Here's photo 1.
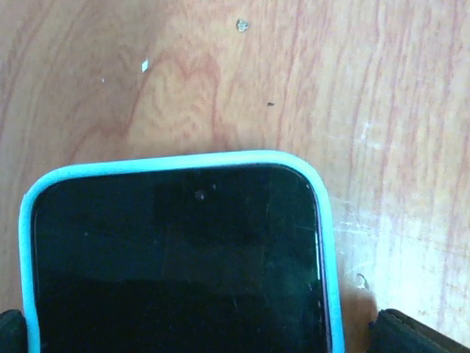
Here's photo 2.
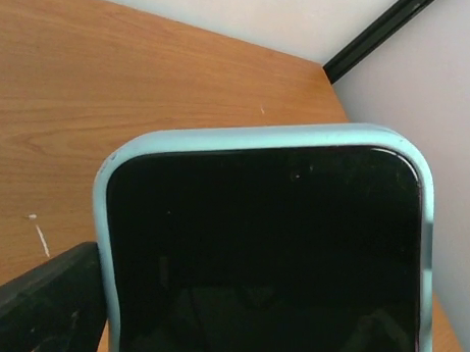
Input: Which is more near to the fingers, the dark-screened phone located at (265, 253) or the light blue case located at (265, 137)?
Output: dark-screened phone
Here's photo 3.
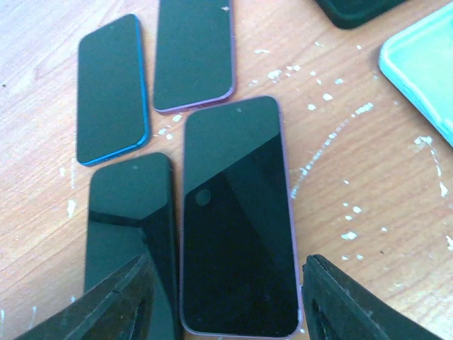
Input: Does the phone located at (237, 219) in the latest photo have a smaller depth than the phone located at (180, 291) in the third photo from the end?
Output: no
